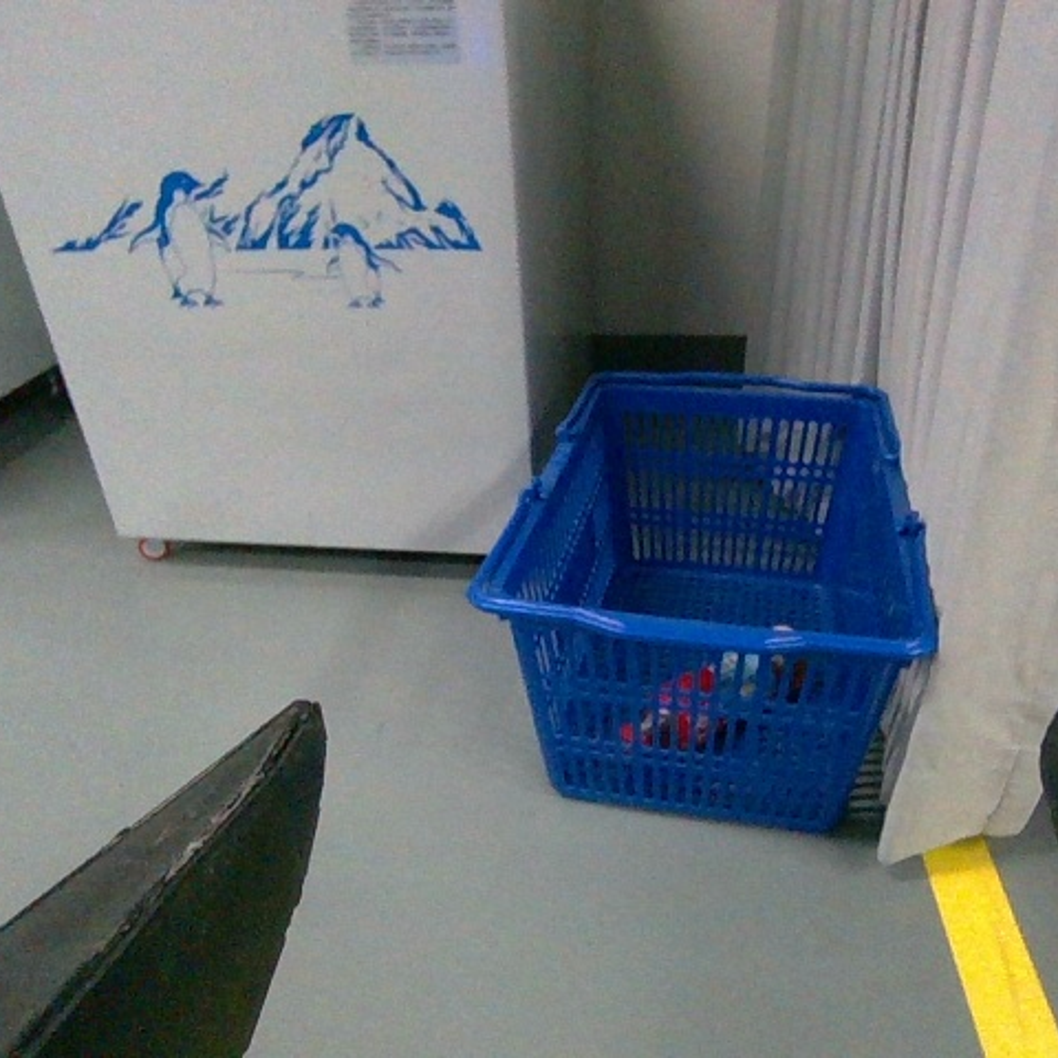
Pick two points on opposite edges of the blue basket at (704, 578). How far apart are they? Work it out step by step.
True size ≈ 31.3 cm
Opposite edges: (478, 572), (934, 619)
Apparent size = √((934 - 478)² + (619 - 572)²) = 458 px
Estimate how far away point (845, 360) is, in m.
0.91
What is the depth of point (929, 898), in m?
0.67
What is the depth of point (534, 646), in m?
0.64
